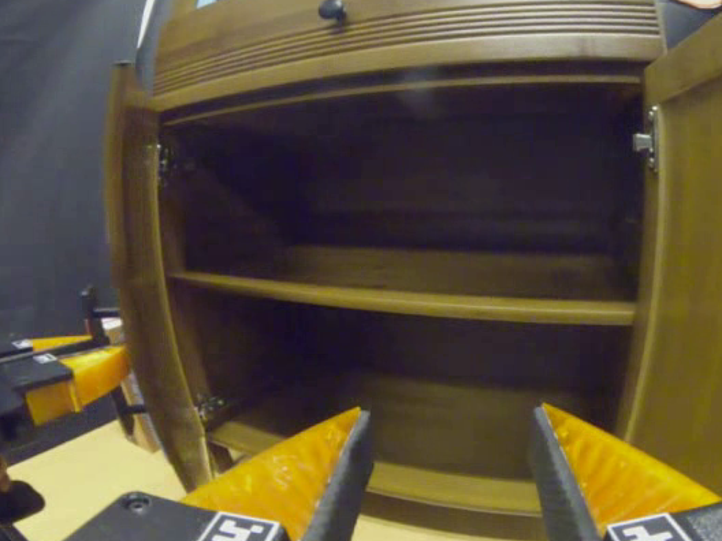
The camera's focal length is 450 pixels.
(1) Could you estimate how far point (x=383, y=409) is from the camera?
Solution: 64.1 centimetres
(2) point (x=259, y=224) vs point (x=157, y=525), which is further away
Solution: Point (x=259, y=224)
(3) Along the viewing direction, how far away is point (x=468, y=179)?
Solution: 63.5 centimetres
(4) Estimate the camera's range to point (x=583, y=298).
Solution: 36.5 centimetres
